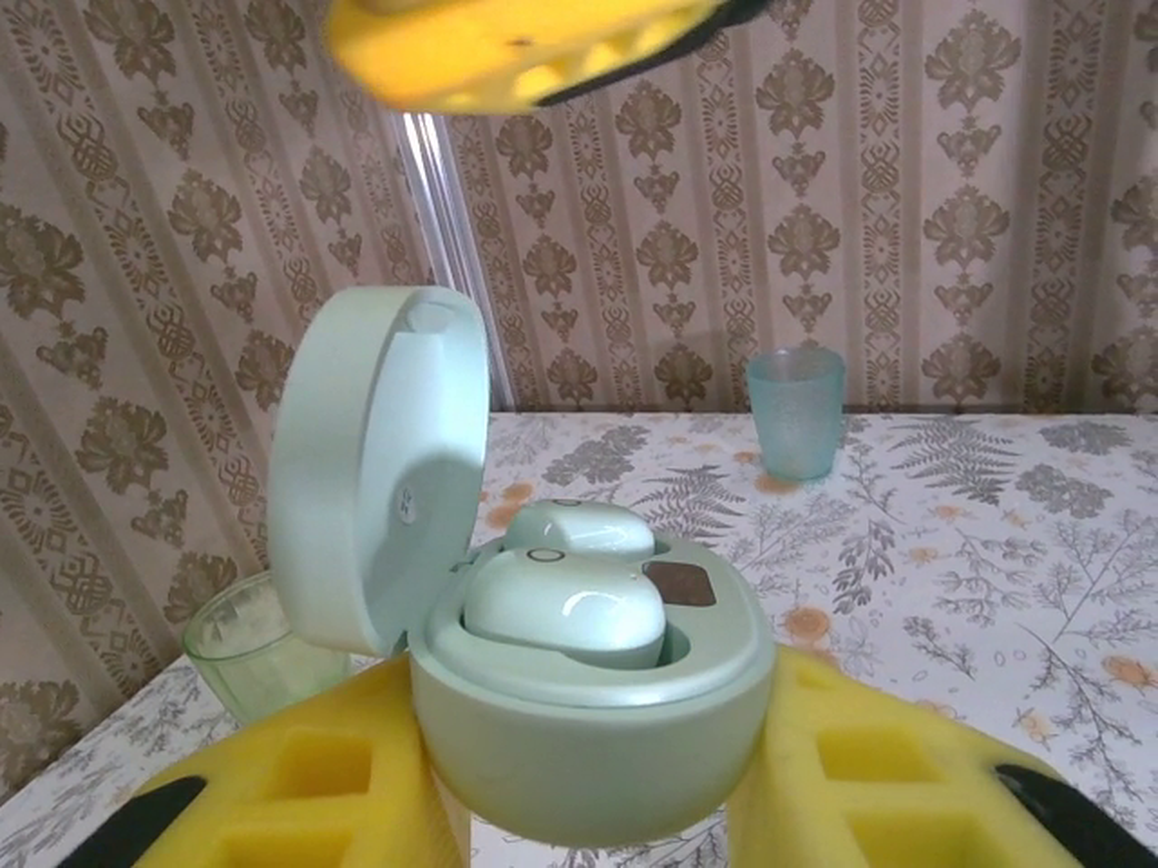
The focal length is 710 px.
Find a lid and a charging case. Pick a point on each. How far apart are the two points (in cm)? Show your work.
Lid: pixel (355, 523), depth ~ 5.9 cm
Charging case: pixel (569, 751), depth ~ 6.0 cm
Offset in the image plane ~ 2.6 cm
Depth offset = 6.0 - 5.9 = 0.1 cm
Straight-line distance = sqrt(offset in the image plane**2 + depth offset**2) = sqrt(2.6**2 + 0.1**2) = 2.6 cm
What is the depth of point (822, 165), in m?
0.65
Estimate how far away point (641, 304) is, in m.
0.79
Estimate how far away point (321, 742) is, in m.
0.07
